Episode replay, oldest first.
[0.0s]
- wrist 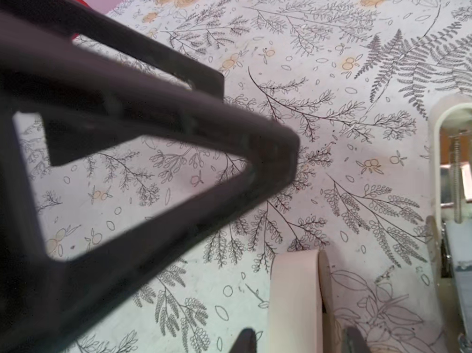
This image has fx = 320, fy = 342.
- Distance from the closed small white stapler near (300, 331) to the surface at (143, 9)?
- Looks like 43.0 centimetres.
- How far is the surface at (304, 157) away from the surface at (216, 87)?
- Around 9.0 centimetres, point to point.
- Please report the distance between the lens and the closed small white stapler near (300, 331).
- About 12.9 centimetres.
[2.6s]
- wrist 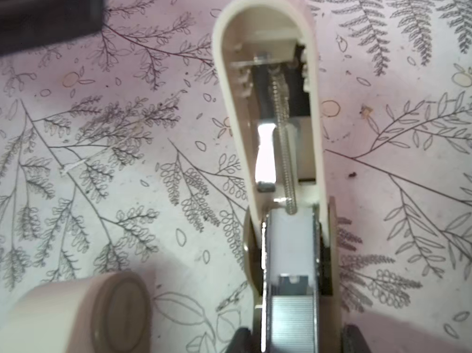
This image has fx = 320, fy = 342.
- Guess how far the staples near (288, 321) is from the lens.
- Around 8.5 centimetres.
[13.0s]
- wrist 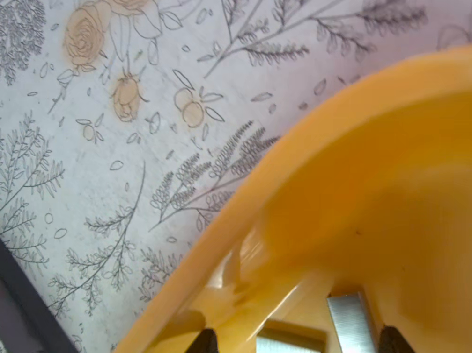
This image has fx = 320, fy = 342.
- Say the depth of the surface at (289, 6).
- Looks like 11.4 centimetres.
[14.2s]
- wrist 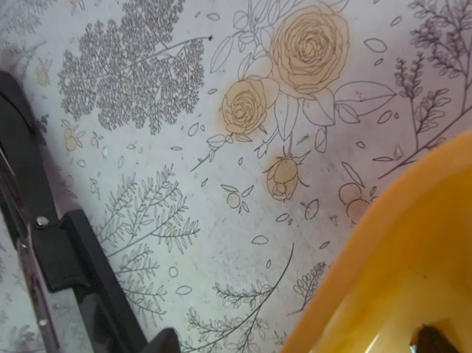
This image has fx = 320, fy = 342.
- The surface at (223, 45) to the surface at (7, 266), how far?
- About 24.5 centimetres, straight-line.
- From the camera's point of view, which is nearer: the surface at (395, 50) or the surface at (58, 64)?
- Closer: the surface at (395, 50)
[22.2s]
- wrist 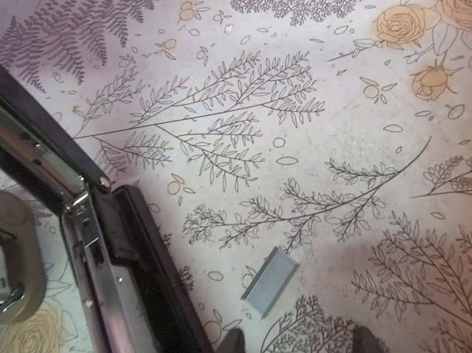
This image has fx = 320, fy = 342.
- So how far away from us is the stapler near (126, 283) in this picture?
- It's roughly 14.7 centimetres from the lens.
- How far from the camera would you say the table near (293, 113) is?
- That's 17.0 centimetres.
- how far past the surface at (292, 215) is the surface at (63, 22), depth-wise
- Approximately 12.0 centimetres.
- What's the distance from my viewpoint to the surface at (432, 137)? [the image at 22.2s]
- That's 13.6 centimetres.
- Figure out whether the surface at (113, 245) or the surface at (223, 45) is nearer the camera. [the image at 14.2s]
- Pretty sure it's the surface at (223, 45).
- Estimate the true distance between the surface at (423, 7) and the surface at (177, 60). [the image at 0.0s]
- It comes to 22.9 centimetres.
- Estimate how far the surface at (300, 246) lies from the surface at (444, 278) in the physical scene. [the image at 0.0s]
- I'd say 7.9 centimetres.
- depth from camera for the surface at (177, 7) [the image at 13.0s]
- Roughly 14.1 centimetres from the viewpoint.
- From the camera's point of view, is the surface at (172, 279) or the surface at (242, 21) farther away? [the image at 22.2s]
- The surface at (242, 21), by depth.
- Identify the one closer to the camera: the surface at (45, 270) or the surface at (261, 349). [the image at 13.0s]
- The surface at (261, 349) is nearer the lens.
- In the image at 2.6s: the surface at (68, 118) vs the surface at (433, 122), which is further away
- the surface at (68, 118)
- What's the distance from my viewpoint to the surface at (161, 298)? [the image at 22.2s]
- Depth: 15.1 centimetres.
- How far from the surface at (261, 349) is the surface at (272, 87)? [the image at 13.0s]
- My estimate is 9.4 centimetres.
